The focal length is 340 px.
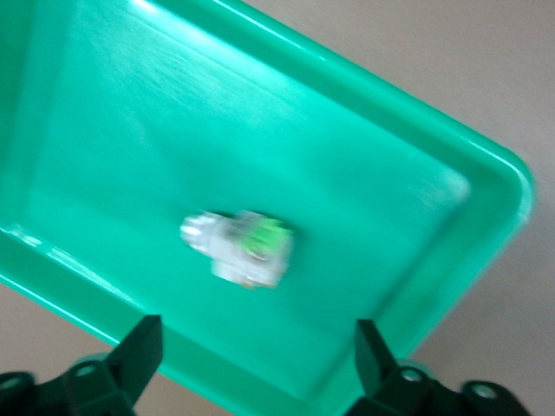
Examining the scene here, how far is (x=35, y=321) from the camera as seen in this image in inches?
11.62

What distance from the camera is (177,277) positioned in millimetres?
255

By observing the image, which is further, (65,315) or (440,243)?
(65,315)

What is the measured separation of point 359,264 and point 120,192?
176mm

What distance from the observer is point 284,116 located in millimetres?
206

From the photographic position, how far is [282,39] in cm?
17.2

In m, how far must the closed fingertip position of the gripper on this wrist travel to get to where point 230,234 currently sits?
0.064

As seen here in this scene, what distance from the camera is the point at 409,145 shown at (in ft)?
0.652

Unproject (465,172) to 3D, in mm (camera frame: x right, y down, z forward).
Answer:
(108, -23, 195)

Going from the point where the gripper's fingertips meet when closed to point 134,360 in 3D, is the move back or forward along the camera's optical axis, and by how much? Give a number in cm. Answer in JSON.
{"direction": "back", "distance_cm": 4.2}

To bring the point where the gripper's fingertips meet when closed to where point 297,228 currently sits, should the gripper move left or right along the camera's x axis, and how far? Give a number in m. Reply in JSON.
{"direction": "right", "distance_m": 0.022}

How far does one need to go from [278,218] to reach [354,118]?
8.0 cm

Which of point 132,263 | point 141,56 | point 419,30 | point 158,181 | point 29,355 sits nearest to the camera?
point 419,30

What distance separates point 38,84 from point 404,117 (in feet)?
0.780

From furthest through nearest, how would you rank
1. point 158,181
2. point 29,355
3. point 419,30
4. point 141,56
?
point 29,355 > point 158,181 > point 141,56 > point 419,30

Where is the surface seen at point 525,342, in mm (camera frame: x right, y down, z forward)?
(168, 90, 228)

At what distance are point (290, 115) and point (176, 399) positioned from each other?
0.263 meters

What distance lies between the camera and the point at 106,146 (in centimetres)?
23.1

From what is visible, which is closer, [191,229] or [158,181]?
[191,229]

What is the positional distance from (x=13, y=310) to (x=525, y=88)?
0.418m

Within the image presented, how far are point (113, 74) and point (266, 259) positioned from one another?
0.507 ft

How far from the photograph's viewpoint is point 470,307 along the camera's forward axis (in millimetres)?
227

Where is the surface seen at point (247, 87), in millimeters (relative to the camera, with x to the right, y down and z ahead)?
(-20, -76, 204)

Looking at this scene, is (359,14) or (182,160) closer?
(359,14)

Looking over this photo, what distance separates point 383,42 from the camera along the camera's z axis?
187 millimetres

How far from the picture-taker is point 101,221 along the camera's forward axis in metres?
0.250

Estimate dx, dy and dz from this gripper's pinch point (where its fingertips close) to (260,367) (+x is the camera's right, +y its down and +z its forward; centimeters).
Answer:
(-0.5, 6.3, 10.4)
